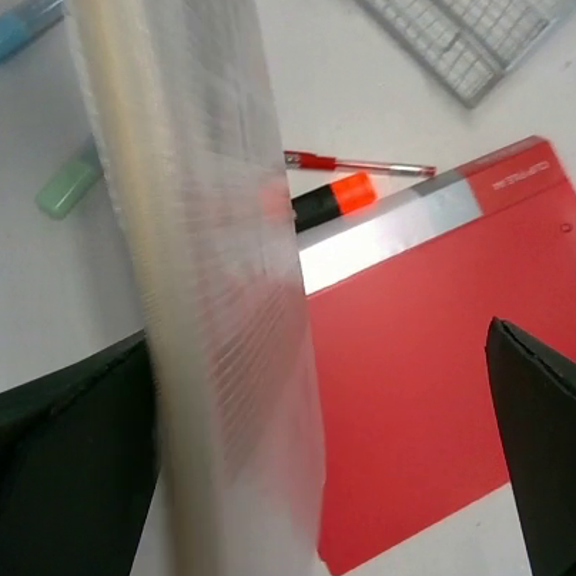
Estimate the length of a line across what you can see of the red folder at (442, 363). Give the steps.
Real size ≈ 19.7 cm
Endpoints: (386, 262), (507, 480)
Size in the image = √((507 - 386)² + (480 - 262)²) = 249 px
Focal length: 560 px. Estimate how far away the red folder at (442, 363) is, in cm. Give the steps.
Distance = focal length · real size / size in the image = 560 · 19.7 / 249 = 44.3 cm
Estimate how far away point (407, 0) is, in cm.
49.6
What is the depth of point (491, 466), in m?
0.44
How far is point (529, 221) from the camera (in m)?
0.46
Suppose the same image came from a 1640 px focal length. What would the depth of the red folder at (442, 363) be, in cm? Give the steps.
Distance = focal length · real size / size in the image = 1640 · 19.7 / 249 = 129.8 cm
